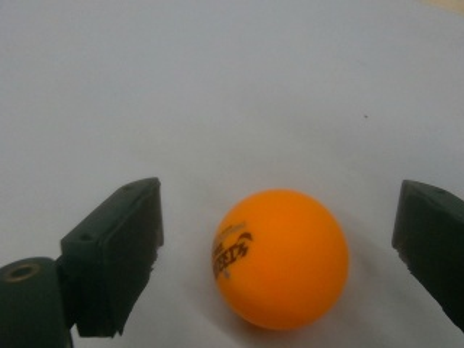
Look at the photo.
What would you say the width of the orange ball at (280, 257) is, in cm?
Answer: 3.8
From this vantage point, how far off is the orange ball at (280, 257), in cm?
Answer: 8.1
